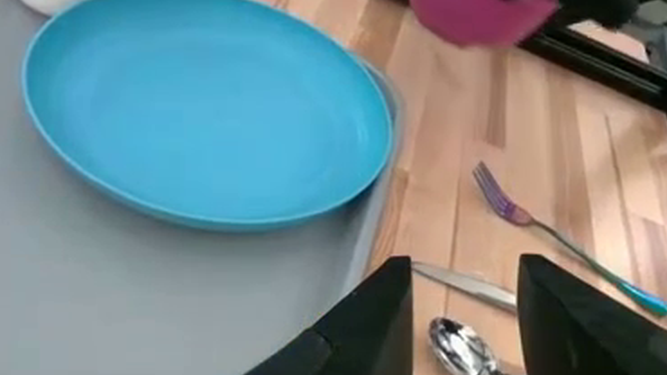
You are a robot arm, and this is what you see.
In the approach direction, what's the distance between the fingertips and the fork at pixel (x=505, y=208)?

approx. 36.6 centimetres

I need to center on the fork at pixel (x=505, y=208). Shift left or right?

right

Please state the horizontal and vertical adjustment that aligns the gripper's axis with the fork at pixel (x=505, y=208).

6.3 centimetres to the right and 13.7 centimetres down

